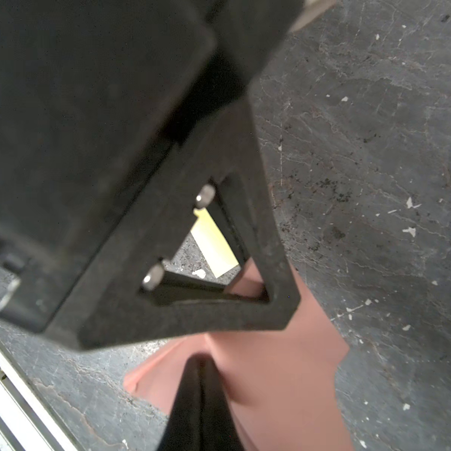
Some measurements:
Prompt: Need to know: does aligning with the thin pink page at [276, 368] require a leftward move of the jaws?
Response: Nope.

